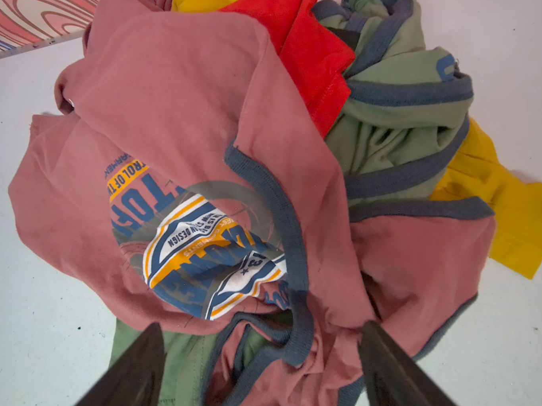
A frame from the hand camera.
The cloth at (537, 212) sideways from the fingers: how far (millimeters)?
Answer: Right 219 millimeters
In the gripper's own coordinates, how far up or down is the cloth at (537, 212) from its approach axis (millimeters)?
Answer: Down 24 millimeters
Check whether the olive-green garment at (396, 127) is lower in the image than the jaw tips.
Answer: No
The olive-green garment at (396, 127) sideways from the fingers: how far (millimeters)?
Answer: Right 104 millimeters
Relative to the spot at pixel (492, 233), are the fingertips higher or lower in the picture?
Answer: Lower
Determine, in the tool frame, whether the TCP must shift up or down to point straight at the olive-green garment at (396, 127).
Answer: Up
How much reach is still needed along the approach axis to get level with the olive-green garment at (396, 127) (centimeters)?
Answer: 13.0 centimeters
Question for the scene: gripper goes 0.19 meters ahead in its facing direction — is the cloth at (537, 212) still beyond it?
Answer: No
